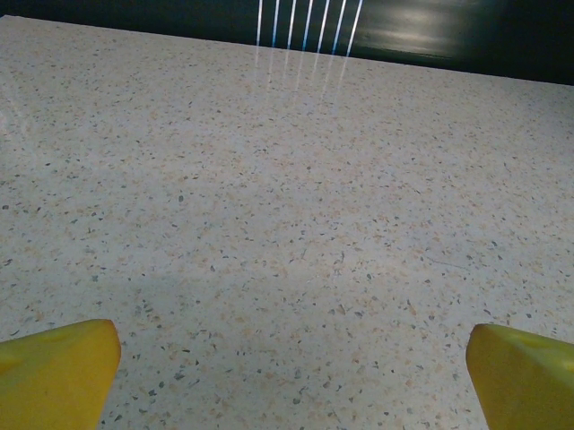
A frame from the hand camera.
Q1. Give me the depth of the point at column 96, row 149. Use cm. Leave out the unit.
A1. 24.6

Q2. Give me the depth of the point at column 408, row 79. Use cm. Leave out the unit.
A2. 38.8

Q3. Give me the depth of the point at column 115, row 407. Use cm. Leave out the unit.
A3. 14.4

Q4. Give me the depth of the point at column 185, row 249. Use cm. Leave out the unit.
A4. 20.0

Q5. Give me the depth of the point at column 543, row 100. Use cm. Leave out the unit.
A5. 39.9

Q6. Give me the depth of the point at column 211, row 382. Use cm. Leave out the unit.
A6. 15.5

